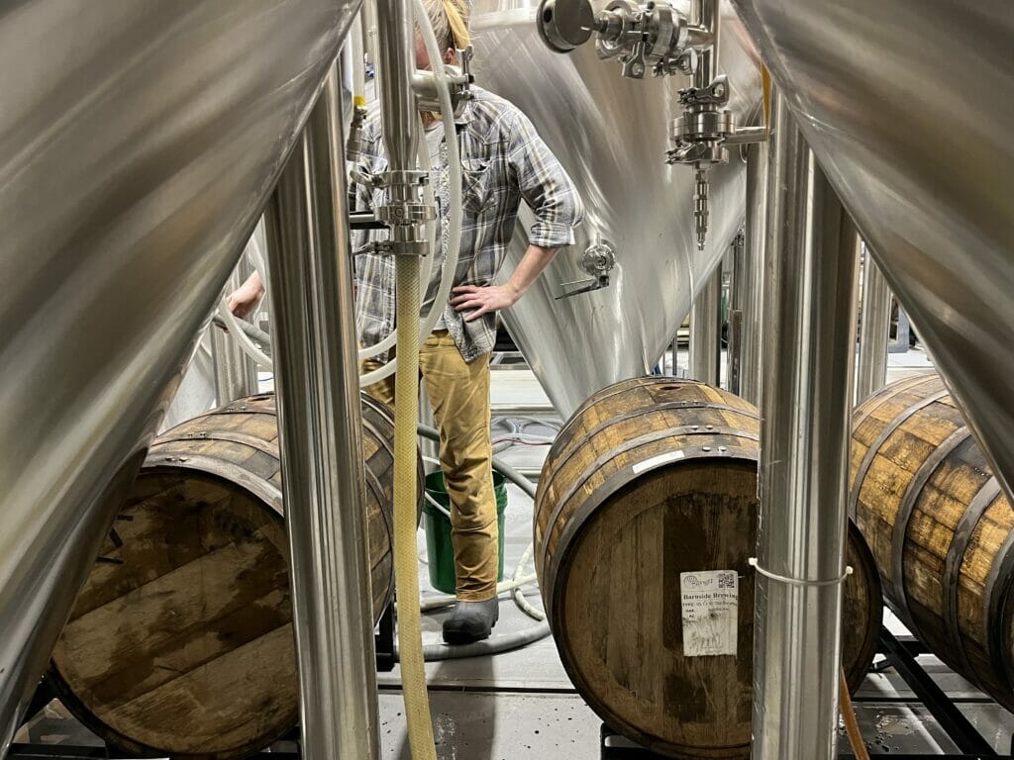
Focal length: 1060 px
Is the distance from the camera to the tri-clamp fitting at (399, 212) greater than the distance to the green bucket at (444, 531)? Reply YES or NO.
NO

Is the distance from the camera to the plaid flannel shirt at (484, 214) greater than the distance to the zip tie on post at (797, 580)? Reply YES or NO.
YES

Is the distance from the camera to the khaki pants at (460, 456) greater than the distance to point (222, 148)? Reply YES or NO.
YES

Is the distance from the camera to point (17, 1) greater than the distance to point (586, 643)? Reply YES or NO.
NO

